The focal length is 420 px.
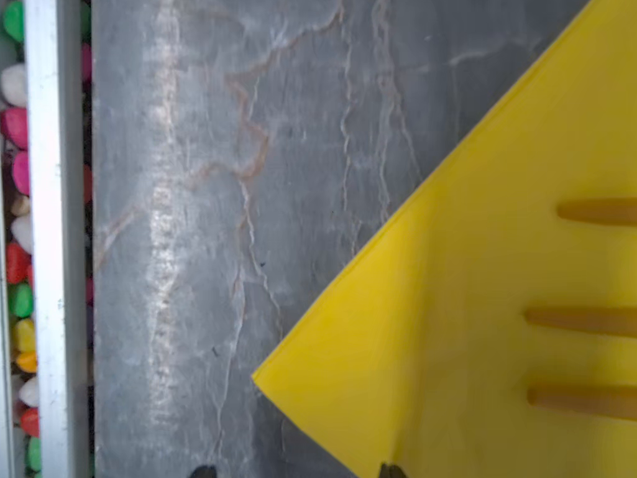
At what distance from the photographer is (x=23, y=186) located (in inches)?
4.45

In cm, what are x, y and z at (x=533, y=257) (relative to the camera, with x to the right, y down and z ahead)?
(5.7, 0.5, 11.5)

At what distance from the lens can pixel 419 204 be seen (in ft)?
0.369

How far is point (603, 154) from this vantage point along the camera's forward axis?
112mm

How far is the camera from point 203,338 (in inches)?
4.53

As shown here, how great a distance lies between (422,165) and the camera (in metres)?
0.112

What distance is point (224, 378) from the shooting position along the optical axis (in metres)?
0.116

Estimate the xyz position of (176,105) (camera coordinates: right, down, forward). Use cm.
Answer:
(-3.7, -3.2, 10.8)

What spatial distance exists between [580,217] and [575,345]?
1.29 inches

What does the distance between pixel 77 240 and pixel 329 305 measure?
0.074 m

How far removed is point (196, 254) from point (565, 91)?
0.337 feet

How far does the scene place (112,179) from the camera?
109 millimetres

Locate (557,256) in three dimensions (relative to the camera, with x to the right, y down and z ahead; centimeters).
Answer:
(6.3, 0.5, 11.5)

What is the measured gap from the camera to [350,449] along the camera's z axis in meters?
0.119

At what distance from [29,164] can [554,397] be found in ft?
0.518

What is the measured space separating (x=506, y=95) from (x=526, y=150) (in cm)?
1.4

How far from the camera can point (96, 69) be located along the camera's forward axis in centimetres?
10.7
